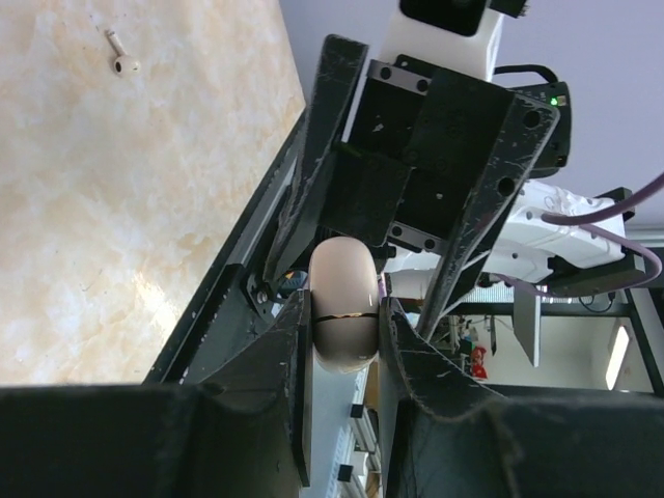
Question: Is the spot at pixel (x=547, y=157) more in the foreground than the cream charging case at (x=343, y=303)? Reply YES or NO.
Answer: NO

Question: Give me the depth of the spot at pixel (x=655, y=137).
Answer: About 68.3 cm.

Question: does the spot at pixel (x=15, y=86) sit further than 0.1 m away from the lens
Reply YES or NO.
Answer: YES

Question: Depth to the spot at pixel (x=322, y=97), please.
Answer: Roughly 21.3 cm from the viewpoint.

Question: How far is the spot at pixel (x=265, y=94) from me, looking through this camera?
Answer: Somewhere near 57.4 cm.

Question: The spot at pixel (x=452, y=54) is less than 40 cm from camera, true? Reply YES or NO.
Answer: YES

